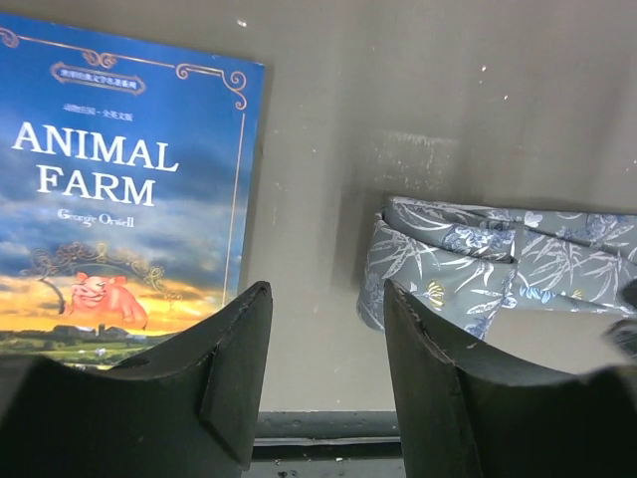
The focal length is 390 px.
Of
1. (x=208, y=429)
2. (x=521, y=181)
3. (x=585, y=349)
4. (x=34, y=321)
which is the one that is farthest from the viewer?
(x=585, y=349)

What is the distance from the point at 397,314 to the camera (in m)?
0.116

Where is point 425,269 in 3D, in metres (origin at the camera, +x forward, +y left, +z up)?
(0.187, -0.049, -0.014)

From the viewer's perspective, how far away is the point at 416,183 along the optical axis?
0.225 metres

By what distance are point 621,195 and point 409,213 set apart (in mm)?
163

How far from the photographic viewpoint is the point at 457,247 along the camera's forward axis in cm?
18.6

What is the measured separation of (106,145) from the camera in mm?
185

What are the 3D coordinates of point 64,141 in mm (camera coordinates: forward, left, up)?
(182, 123, 46)

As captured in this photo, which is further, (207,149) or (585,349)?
(585,349)

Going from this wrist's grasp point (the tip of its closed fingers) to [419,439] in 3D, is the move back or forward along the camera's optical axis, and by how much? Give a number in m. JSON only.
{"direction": "back", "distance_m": 0.059}

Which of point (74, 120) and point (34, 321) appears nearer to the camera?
point (74, 120)

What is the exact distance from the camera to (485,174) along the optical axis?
230 millimetres

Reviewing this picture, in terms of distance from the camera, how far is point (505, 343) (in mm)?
269

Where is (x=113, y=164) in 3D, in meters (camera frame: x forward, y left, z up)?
(0.188, 0.102, 0.036)

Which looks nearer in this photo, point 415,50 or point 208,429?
point 208,429

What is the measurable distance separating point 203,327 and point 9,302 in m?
0.167

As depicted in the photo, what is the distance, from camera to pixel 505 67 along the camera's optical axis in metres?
0.214

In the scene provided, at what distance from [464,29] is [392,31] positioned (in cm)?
4.0

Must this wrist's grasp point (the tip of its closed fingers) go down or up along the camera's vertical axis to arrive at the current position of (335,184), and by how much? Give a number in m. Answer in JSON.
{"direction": "up", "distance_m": 0.050}

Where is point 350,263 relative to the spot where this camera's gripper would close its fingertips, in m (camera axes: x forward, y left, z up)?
(0.084, -0.015, 0.005)

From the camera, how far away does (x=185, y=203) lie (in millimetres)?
199

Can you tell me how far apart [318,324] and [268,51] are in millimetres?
156

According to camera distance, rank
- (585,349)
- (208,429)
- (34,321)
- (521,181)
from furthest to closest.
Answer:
1. (585,349)
2. (521,181)
3. (34,321)
4. (208,429)

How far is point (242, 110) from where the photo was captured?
0.190 m

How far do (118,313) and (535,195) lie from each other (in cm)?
25.4

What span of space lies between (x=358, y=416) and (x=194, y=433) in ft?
0.749

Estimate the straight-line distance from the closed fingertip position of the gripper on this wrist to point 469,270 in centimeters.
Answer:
8.0
